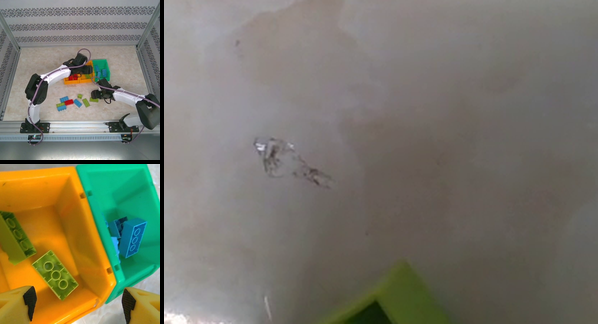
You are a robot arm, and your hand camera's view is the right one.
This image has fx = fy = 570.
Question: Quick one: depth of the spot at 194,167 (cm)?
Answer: 11.0 centimetres.

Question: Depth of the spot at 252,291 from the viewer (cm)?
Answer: 10.9 centimetres.

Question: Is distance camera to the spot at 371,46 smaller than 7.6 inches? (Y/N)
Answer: Y.

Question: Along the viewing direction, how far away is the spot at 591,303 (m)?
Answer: 0.095 metres.

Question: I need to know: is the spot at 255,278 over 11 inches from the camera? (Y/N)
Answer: N.

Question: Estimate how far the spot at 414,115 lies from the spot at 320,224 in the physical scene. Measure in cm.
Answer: 2.7 centimetres.

